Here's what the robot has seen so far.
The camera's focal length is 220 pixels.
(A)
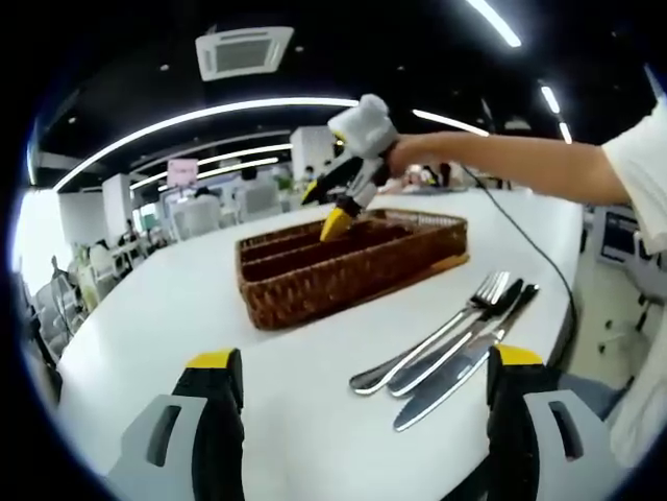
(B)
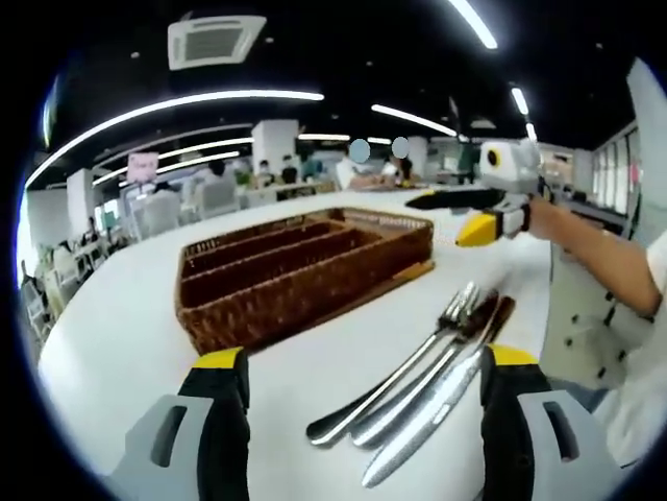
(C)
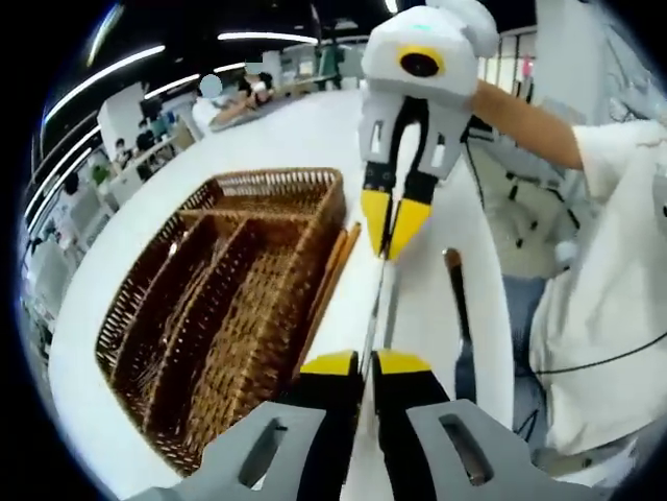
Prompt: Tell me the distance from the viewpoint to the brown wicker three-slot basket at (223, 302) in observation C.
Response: 190 millimeters from the camera.

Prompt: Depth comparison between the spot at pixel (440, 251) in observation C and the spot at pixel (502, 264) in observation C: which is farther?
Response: The farther one is the spot at pixel (502, 264) in observation C.

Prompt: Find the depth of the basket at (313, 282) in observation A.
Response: It's 211 millimeters away.

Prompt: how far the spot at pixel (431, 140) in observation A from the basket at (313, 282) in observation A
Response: ~238 millimeters

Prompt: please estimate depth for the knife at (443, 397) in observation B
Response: About 115 millimeters from the camera.

